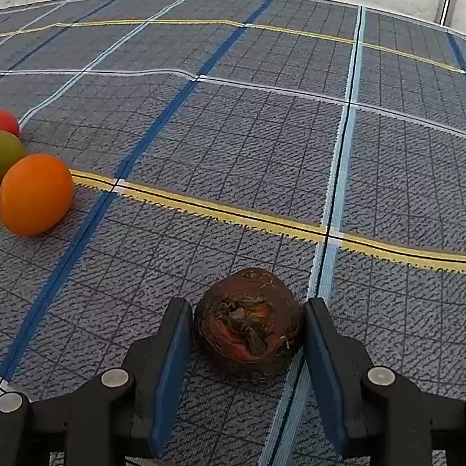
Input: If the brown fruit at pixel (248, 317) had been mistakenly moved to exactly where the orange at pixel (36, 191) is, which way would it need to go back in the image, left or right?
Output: Right
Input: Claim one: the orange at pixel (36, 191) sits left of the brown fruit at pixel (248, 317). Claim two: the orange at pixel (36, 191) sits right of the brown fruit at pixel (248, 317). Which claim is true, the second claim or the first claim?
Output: The first claim
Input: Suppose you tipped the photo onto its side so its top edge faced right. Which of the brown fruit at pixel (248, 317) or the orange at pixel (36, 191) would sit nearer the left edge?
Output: The brown fruit
